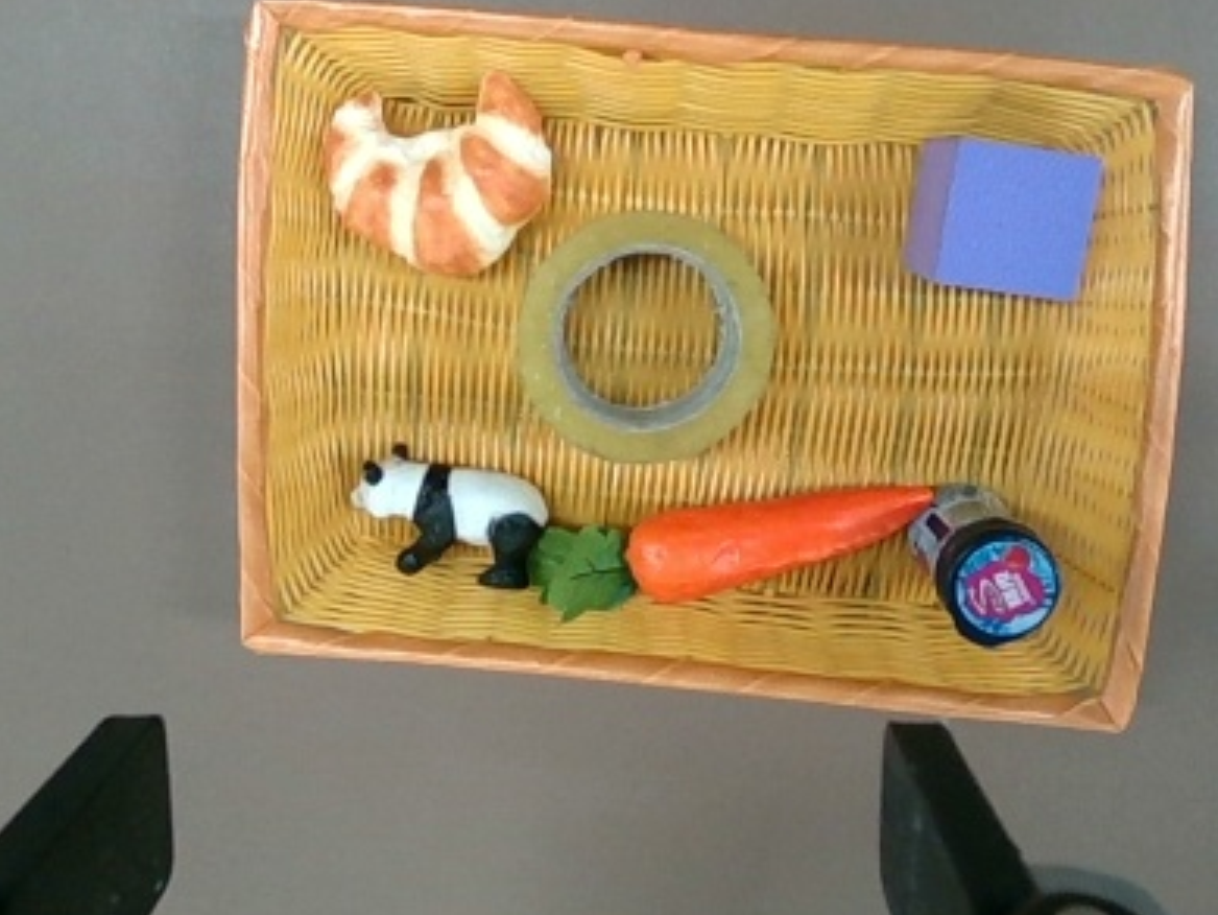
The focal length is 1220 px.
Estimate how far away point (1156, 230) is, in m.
0.508
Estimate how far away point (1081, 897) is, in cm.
11.0
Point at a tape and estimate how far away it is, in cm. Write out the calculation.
Pixel: (546, 339)
Edge pixels: (518, 336), (774, 336)
Size in the image = 774 - 518 = 256 px
True size ≈ 11.2 cm
Depth = focal length * true size / size in the image = 1220 * 11.2 / 256 = 53.4 cm
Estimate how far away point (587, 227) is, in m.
0.526
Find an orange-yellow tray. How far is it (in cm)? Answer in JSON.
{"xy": [843, 393], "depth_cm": 57.6}
